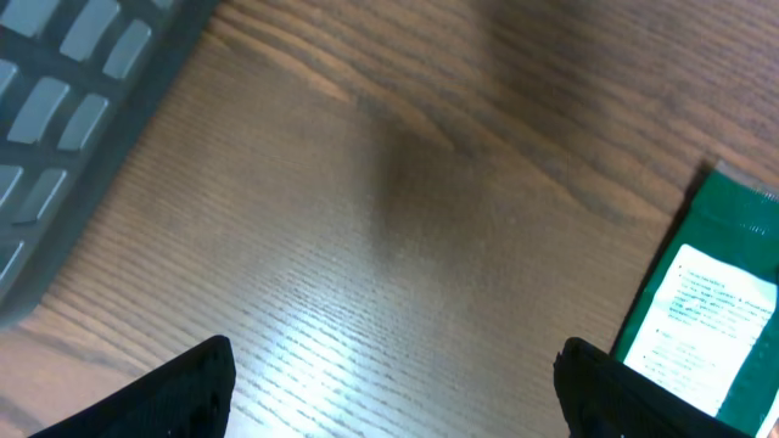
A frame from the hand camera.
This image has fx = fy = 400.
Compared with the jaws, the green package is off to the right.
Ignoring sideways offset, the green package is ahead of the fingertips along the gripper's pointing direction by 3.3 inches.
